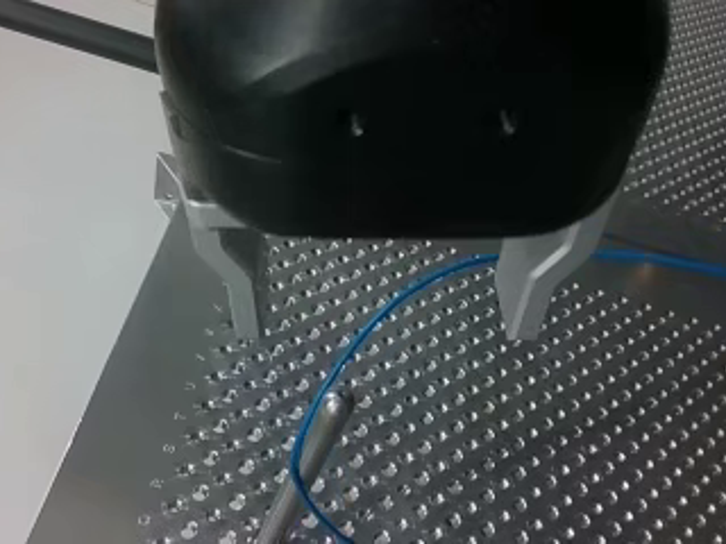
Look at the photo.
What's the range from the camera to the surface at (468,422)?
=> 0.431 m
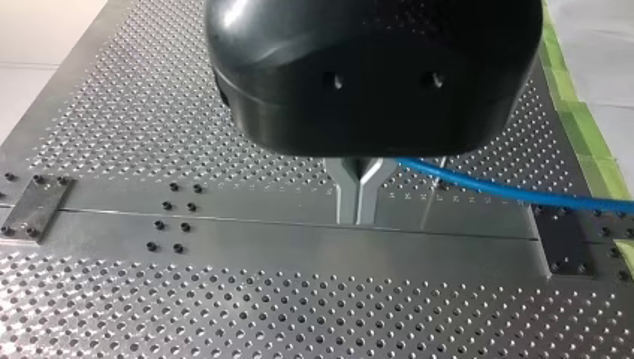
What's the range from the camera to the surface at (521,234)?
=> 0.541 m
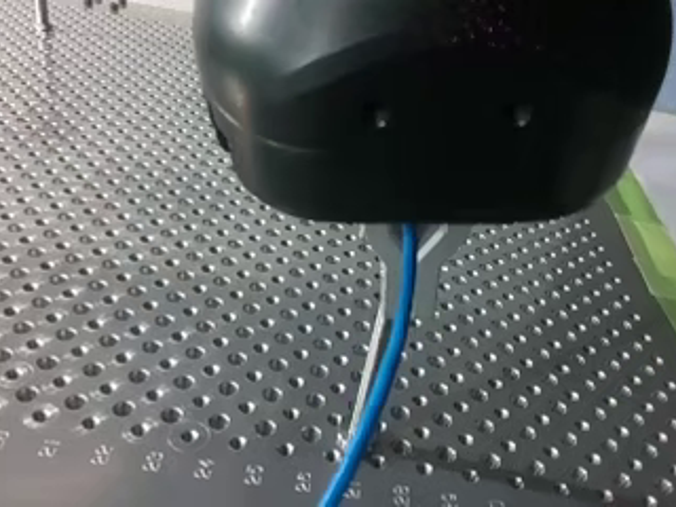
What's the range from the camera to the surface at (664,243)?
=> 0.485 m
